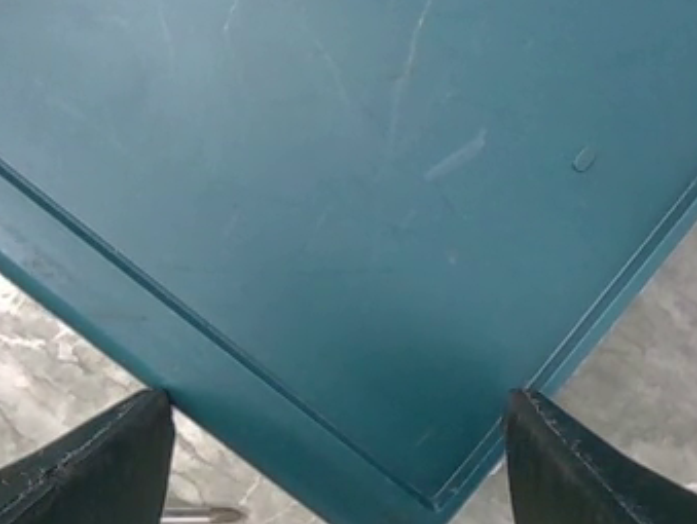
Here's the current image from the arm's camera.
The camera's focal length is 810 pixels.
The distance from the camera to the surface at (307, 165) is 15.2 cm.
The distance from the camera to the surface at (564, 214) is 15.5 cm.
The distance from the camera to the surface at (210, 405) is 15.1 cm.
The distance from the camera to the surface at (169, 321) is 14.9 cm.
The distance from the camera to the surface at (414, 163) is 15.3 cm.
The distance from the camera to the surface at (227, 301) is 15.3 cm.
